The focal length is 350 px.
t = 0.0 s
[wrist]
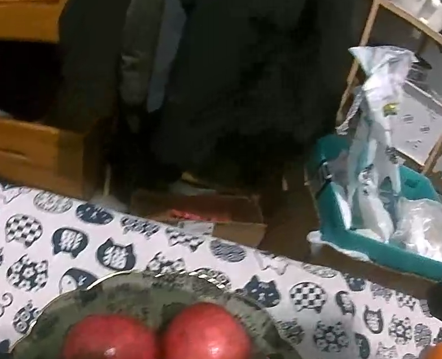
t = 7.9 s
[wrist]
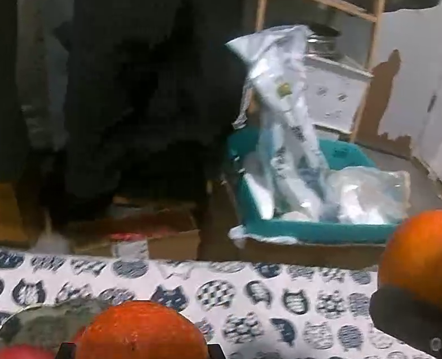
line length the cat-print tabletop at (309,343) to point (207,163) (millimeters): 412
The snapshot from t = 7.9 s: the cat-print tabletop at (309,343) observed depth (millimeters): 345
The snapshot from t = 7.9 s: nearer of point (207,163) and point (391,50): point (207,163)
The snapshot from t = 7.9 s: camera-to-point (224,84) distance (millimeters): 578
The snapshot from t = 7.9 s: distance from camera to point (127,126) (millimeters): 553
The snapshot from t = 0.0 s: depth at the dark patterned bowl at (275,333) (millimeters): 266
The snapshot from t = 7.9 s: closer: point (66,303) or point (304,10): point (66,303)
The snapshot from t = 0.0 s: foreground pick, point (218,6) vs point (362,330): point (362,330)
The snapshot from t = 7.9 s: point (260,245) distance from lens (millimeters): 560
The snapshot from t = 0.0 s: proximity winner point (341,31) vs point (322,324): point (322,324)
